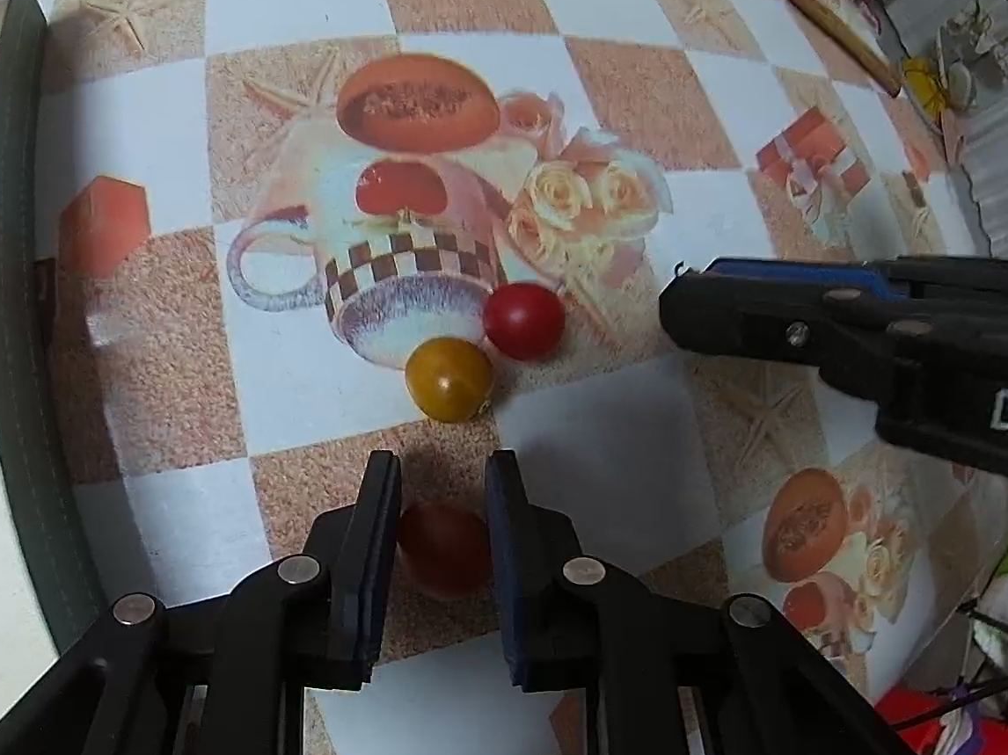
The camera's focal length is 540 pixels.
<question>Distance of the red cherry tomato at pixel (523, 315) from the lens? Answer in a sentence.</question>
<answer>The red cherry tomato at pixel (523, 315) has a depth from the camera of 0.138 metres.</answer>
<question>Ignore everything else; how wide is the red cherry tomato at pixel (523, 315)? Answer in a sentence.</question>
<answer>The estimated width of the red cherry tomato at pixel (523, 315) is 0.022 metres.</answer>
